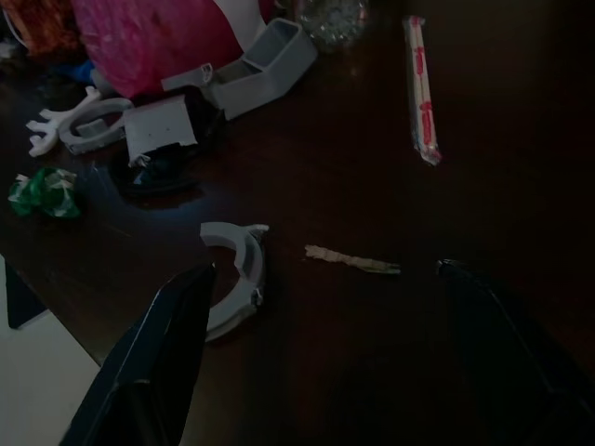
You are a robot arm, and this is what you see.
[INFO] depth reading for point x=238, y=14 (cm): 34.5
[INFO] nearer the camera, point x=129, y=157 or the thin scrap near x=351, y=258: thin scrap near x=351, y=258
